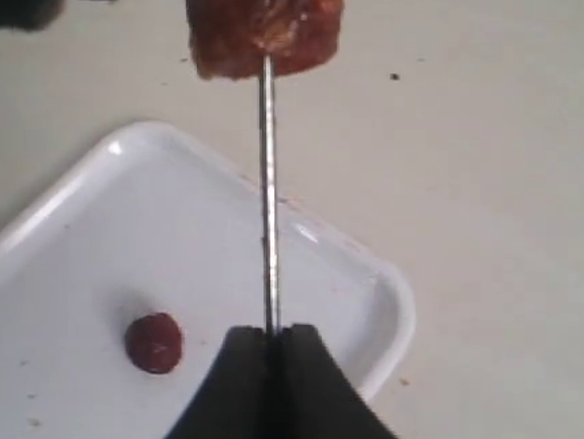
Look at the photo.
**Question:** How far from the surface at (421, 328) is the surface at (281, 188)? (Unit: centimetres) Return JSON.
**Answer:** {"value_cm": 9.6}

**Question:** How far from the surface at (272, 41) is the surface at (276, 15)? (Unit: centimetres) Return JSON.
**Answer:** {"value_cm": 0.4}

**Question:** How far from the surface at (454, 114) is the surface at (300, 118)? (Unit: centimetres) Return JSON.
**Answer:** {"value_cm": 7.7}

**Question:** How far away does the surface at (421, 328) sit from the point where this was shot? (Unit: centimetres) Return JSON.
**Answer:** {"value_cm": 28.1}

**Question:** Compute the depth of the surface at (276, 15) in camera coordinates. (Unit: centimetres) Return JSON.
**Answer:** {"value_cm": 10.0}

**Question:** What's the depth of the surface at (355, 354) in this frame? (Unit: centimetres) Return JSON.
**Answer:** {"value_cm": 27.8}

